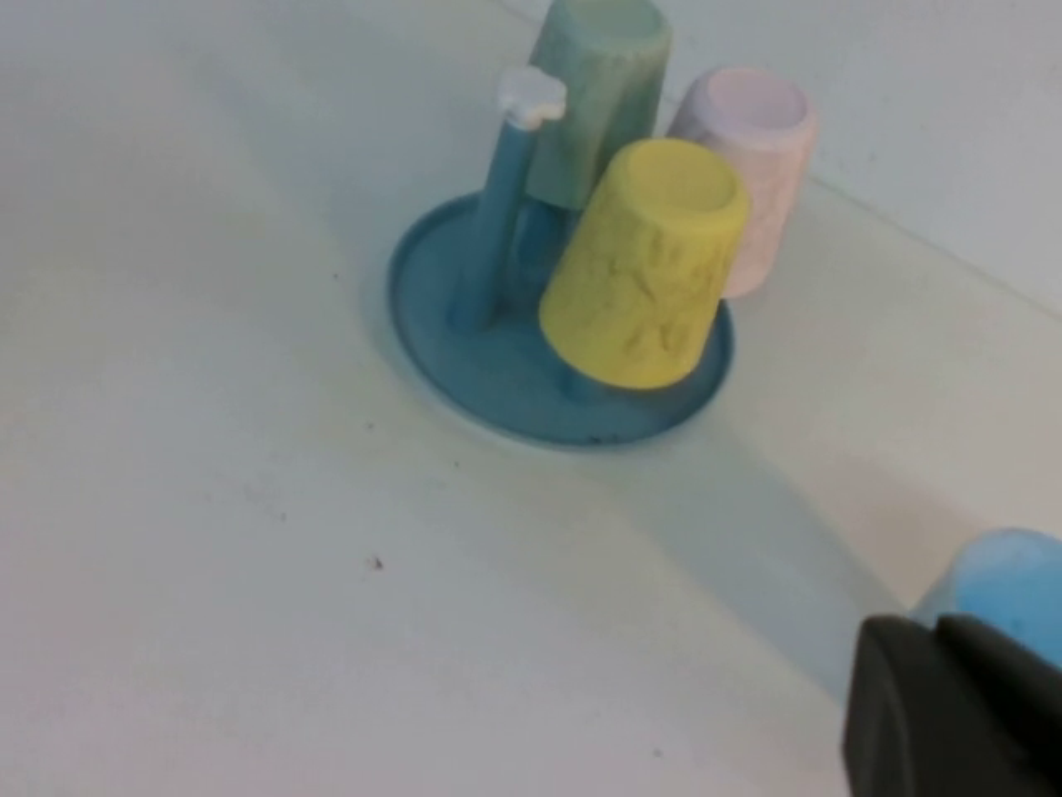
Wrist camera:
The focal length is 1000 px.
If a robot told to pick up whichever of the light blue cup at pixel (1004, 580) or the yellow cup at pixel (628, 306) is on the left grabbed the wrong one, which did it grab?

the light blue cup

To slide the light blue cup at pixel (1004, 580) toward the yellow cup at pixel (628, 306), which way should I push it, right or left, from the camera's view?

left

If a level laser beam moves downward across the image from its top, which of the light blue cup at pixel (1004, 580) or the yellow cup at pixel (628, 306) does it cross first?

the yellow cup

